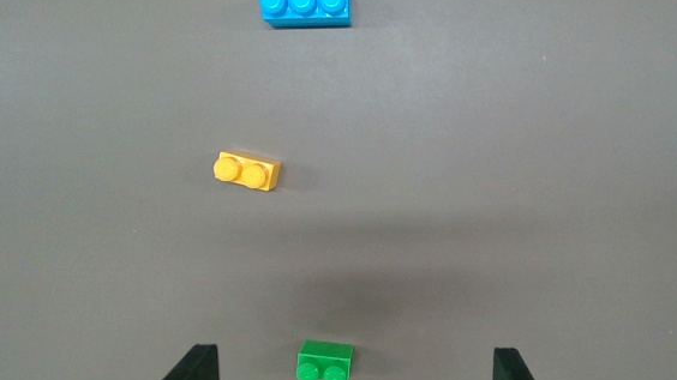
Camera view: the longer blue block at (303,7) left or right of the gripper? left
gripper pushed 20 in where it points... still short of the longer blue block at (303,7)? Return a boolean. false
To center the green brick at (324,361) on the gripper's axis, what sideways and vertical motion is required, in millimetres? 65 mm left; 183 mm down
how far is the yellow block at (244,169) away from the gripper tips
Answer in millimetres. 388 mm
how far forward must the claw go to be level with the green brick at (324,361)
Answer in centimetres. 37 cm
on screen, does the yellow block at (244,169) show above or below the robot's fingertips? above
